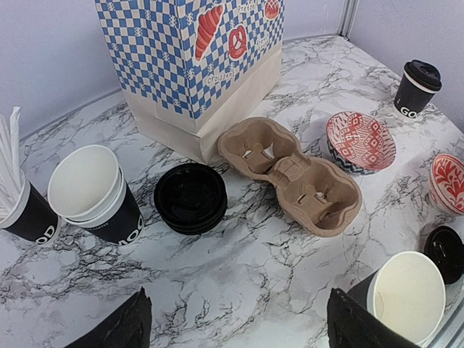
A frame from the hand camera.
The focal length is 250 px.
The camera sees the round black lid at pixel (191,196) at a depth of 31.4 cm.
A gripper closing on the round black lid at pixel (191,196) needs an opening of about 8.9 cm.
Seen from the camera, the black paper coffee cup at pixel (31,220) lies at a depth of 24.6 cm.
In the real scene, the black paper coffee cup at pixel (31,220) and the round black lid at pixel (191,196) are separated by 23.0 cm, point to point.
